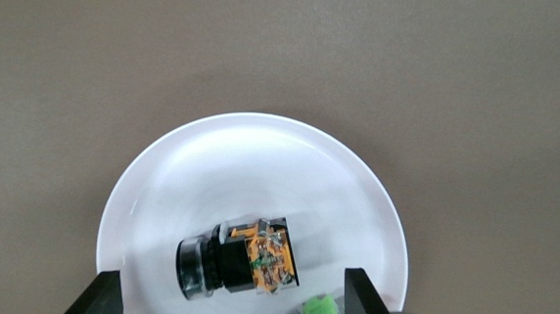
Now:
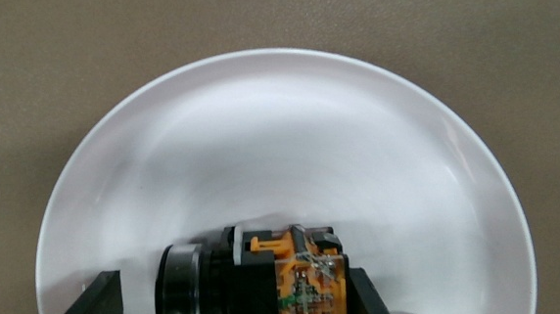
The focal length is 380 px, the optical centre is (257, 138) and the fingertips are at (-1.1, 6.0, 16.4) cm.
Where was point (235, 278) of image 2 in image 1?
[222, 253]
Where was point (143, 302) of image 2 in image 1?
[169, 275]
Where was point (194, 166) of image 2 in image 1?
[192, 186]
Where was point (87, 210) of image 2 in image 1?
[126, 219]
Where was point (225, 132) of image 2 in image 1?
[210, 164]
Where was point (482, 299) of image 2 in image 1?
[380, 253]
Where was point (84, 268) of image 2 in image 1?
[127, 256]
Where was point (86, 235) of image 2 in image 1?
[126, 235]
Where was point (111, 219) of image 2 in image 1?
[141, 223]
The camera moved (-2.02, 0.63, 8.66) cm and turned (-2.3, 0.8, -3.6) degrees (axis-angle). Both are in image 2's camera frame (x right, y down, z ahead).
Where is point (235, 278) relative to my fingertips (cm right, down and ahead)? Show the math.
Match in image 1: (222, 253)
Lens distortion: small
With the camera's turn undone = (222, 253) rotated by (2.3, -0.8, 3.6) degrees = (210, 234)
Disparity in y = 234 - 278 = -44 px
Pixels from centre = 234 - 138 = 96 px
Depth = (focal length * move down - pixels from centre * move ahead) / disparity = (380 * 0.63 - 96 * 8.66) / (-44) = (239.4 - 831.36) / (-44) = -591.96 / (-44) = 13.5 cm
Right of the camera = (x - centre x) * depth / focal length = (235 - 257) * 13.5 / 380 = -0.8 cm
Down from the camera = (y - centre y) * depth / focal length = (278 - 138) * 13.5 / 380 = 5.0 cm
Offset = (right, down, depth) - fingertips = (-0.8, 5.0, 13.5) - (-1.1, 6.0, 16.4) = (0.3, -1.0, -2.9) cm
Between the fingers? maybe
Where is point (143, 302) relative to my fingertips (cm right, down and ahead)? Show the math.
Match in image 1: (169, 275)
Lens distortion: small
With the camera's turn undone = (169, 275) rotated by (2.3, -0.8, 3.6) degrees = (157, 253)
Disparity in y = 253 - 302 = -49 px
Pixels from centre = 253 - 138 = 115 px
Depth = (focal length * move down - pixels from centre * move ahead) / disparity = (380 * 0.63 - 115 * 8.66) / (-49) = (239.4 - 995.9) / (-49) = -756.5 / (-49) = 15.4 cm
Right of the camera = (x - centre x) * depth / focal length = (143 - 257) * 15.4 / 380 = -4.6 cm
Down from the camera = (y - centre y) * depth / focal length = (302 - 138) * 15.4 / 380 = 6.6 cm
Offset = (right, down, depth) - fingertips = (-4.6, 6.6, 15.4) - (-1.1, 6.0, 16.4) = (-3.5, 0.6, -1.0) cm
Between the fingers? maybe
